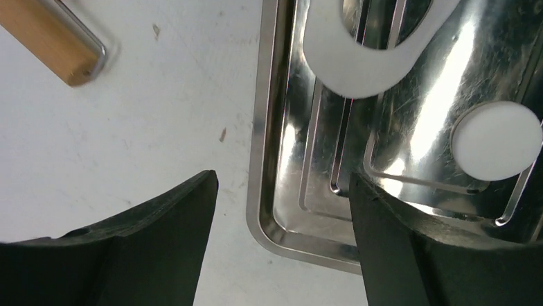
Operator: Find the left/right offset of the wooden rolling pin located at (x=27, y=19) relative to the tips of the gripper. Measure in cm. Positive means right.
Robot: -18.8
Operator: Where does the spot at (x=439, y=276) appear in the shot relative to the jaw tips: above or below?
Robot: below
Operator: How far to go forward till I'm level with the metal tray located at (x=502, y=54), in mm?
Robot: 80
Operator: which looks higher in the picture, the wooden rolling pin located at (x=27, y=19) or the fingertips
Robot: the wooden rolling pin located at (x=27, y=19)
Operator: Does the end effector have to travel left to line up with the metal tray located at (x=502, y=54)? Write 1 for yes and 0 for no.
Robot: 0
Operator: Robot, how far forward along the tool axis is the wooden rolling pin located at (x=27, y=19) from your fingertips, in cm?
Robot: 12.1
